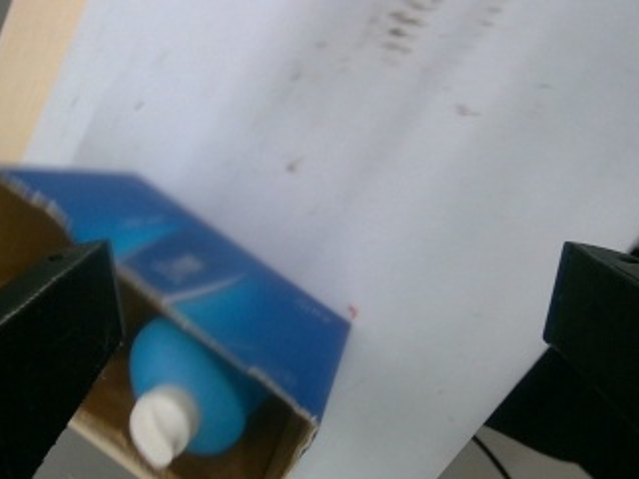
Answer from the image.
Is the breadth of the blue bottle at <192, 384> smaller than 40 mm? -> nope
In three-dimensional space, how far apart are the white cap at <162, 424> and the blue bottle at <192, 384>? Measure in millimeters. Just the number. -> 29
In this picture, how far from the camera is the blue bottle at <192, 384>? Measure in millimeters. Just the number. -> 233
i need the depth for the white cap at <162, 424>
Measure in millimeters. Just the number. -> 209
